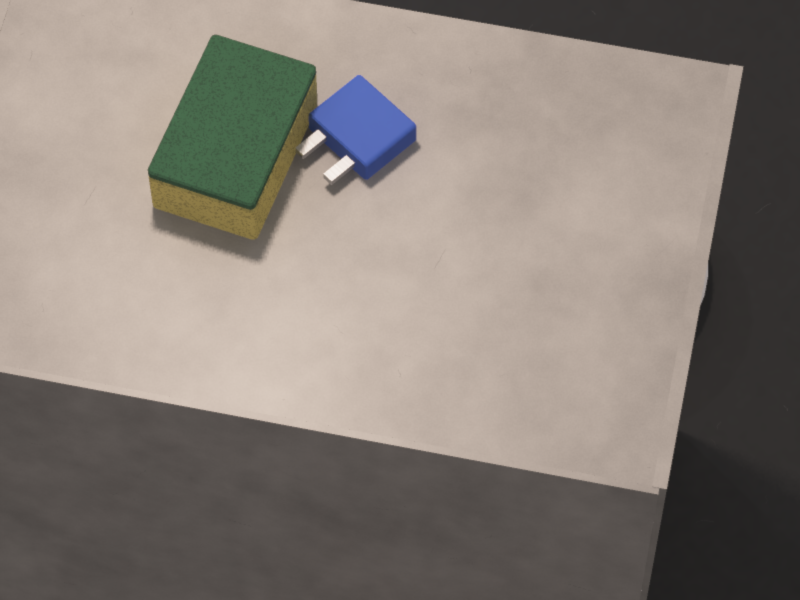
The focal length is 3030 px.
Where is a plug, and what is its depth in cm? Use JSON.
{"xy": [358, 130], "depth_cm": 159.7}
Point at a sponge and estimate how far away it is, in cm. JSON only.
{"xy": [233, 136], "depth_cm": 157.0}
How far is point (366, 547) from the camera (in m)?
1.646
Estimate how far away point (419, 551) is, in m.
1.636
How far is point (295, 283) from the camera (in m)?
1.572
